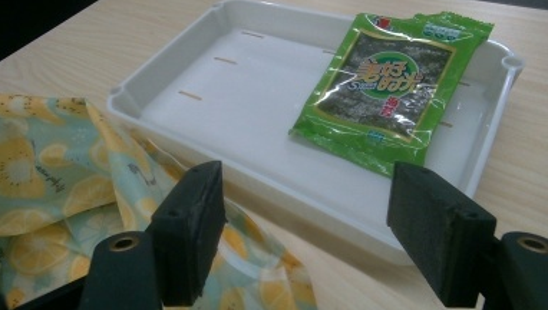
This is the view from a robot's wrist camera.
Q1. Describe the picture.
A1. A green snack packet lies in a white plastic tray on a wooden-looking table, with a fruit-patterned cloth nearby and two black gripper fingers in the foreground.

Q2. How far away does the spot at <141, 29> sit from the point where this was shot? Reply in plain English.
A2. It's 453 mm away.

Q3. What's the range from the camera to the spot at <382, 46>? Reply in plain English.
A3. The camera is 274 mm from the spot at <382, 46>.

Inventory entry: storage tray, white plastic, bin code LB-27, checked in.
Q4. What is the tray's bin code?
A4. The tray's bin code is LB-27.

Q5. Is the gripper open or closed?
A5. The gripper is open.

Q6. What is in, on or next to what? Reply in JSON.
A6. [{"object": "green packet", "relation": "in", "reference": "white tray"}, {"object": "white tray", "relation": "on", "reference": "table"}, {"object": "patterned cloth", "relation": "next to", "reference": "white tray"}]

